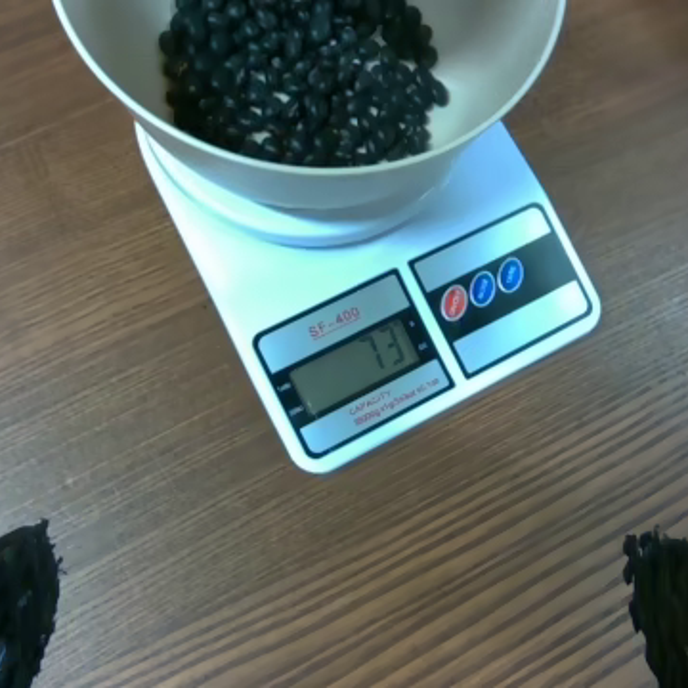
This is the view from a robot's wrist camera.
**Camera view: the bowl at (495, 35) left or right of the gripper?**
Right.

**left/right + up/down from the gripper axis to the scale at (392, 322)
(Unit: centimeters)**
Right: 1.4 centimeters, down: 3.2 centimeters.

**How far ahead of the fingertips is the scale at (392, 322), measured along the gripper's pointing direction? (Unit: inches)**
Roughly 6.5 inches.

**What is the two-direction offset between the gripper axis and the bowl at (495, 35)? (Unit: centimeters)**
Right: 5.3 centimeters, up: 7.5 centimeters.

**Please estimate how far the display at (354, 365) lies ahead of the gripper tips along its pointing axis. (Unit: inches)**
Roughly 6.0 inches.

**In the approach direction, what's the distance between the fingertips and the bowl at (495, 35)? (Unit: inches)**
Roughly 7.8 inches.

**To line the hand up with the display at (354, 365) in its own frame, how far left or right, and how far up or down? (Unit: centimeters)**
Left: 0.2 centimeters, down: 4.6 centimeters.

